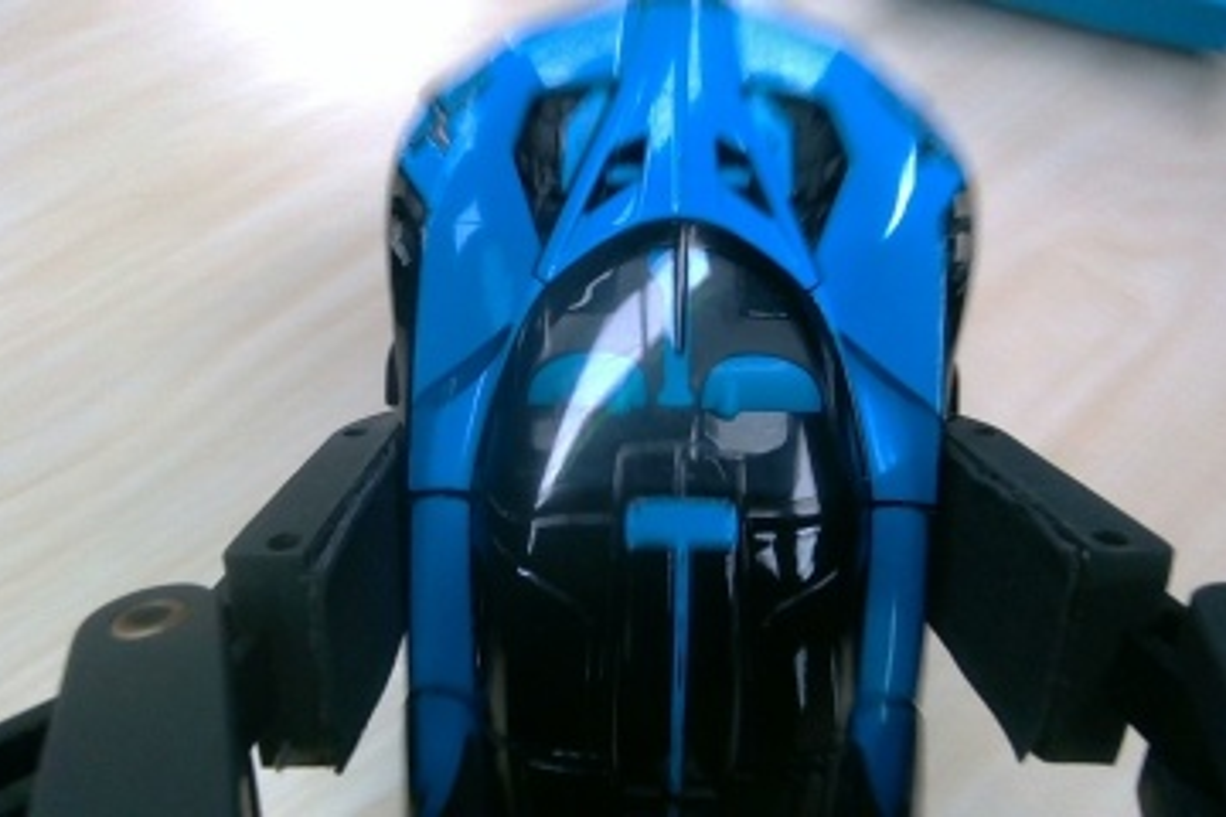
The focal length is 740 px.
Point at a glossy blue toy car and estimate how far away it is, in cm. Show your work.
Position in the image: (682, 226)
Opposite edges: (400, 406), (948, 406)
Apparent size = 948 - 400 = 548 px
Physical size ≈ 6.2 cm
Distance = focal length · physical size / apparent size = 740 · 6.2 / 548 = 8.4 cm
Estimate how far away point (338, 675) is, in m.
0.066
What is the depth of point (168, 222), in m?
0.191
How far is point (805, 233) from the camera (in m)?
0.086
